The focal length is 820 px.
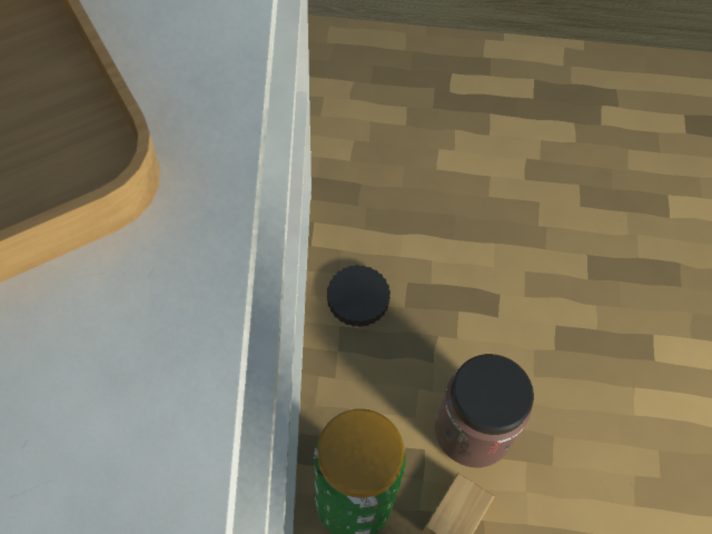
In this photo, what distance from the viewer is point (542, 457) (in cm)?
71.2

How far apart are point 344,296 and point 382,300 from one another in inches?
1.39

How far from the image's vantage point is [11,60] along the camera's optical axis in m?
0.31

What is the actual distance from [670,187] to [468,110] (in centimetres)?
21.9

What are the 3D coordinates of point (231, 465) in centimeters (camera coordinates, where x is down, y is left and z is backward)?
(5.8, 3.6, -23.9)

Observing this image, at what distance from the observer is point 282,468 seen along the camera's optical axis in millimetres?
535

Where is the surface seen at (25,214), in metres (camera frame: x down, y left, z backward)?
(-0.018, 0.112, -0.274)

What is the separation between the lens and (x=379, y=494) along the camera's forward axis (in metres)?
0.56

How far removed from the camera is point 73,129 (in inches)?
11.50

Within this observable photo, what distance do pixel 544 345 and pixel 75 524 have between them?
1.936 ft

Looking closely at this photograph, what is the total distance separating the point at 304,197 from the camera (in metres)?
0.81

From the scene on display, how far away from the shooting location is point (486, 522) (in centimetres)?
68.4

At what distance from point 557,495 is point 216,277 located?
0.52 meters

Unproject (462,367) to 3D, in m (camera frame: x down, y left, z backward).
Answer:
(0.078, -0.082, -0.641)

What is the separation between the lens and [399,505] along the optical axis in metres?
0.69

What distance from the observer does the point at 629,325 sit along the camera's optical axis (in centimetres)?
77.6

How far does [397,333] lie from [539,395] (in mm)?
137

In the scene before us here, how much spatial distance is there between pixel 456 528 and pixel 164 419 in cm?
46.3
